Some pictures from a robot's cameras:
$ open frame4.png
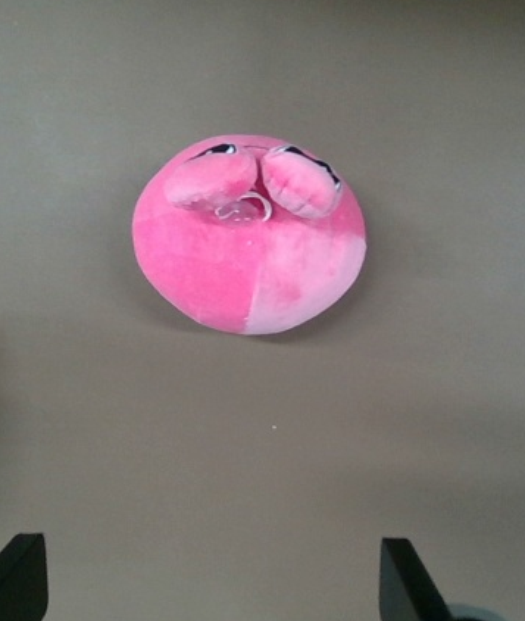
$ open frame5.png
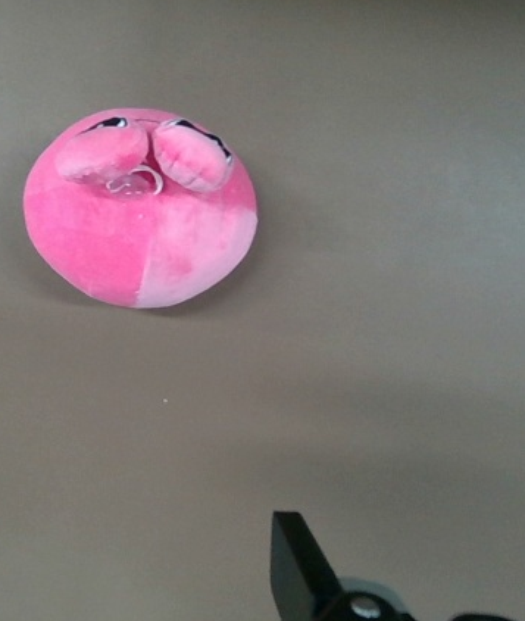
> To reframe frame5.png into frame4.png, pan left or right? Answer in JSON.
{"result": "left"}
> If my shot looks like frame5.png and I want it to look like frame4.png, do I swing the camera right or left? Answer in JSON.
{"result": "left"}
